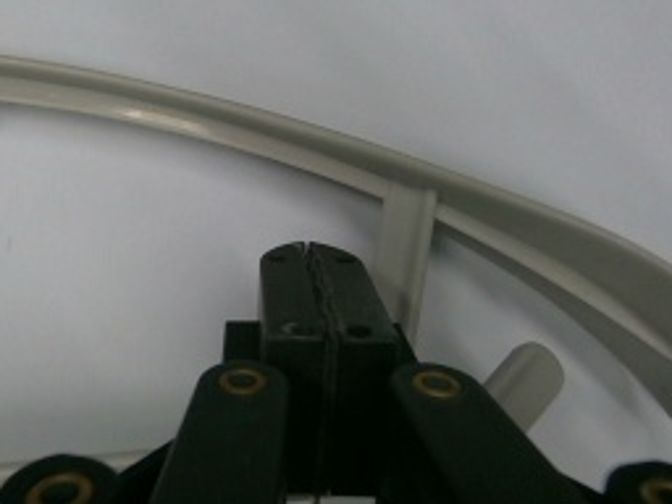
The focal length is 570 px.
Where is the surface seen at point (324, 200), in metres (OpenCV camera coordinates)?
(-0.004, -0.014, 0.155)

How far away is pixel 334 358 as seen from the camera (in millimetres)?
79

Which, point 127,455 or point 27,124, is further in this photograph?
point 27,124

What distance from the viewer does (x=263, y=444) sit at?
0.198 ft

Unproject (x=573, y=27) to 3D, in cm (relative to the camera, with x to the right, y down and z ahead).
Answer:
(6.3, -6.0, 16.3)

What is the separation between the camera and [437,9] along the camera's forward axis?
0.522ft

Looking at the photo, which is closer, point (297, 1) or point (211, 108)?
point (211, 108)

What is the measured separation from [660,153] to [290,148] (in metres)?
0.096

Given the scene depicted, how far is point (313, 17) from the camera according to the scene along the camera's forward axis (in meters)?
0.154

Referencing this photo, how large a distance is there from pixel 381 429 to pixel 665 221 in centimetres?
11.4

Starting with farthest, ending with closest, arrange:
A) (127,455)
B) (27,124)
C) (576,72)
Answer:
1. (576,72)
2. (27,124)
3. (127,455)

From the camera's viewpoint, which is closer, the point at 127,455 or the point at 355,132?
the point at 127,455

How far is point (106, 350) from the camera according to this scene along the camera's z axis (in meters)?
0.129

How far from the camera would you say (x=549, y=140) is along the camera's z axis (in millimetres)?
158

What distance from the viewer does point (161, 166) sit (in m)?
0.148

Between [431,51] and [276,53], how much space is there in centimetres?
4.1

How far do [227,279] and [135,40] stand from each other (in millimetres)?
68

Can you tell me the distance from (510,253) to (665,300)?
0.031m

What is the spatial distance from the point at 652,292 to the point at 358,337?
0.080 m

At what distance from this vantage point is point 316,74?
5.86 inches

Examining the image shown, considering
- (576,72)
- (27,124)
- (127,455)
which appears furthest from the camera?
(576,72)

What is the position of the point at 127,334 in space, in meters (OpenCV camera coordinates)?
(-0.050, 0.020, 0.131)

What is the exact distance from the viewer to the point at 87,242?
0.454 feet
